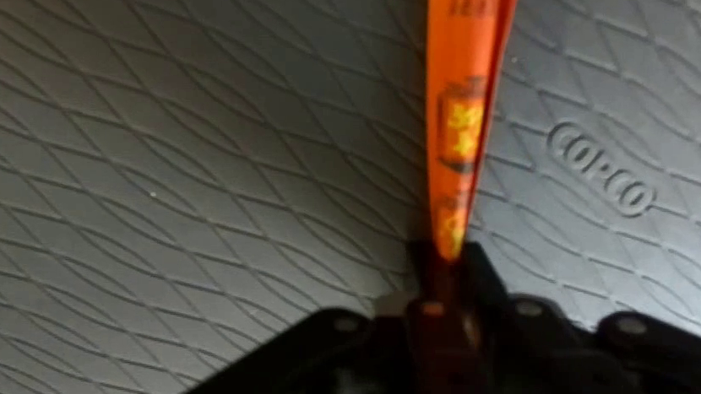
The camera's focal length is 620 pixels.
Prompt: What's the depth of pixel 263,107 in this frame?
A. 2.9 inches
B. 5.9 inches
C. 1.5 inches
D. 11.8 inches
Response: B.

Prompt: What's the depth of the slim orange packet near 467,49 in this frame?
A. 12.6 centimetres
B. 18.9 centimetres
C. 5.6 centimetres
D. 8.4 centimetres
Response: A.

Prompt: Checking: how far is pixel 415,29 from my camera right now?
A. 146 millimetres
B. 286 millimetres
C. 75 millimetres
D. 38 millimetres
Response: A.

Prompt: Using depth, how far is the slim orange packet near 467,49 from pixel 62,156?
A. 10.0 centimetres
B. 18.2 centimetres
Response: A.

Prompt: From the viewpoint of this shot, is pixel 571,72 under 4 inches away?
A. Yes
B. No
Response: B.

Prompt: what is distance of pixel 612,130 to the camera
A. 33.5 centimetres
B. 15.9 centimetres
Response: B.

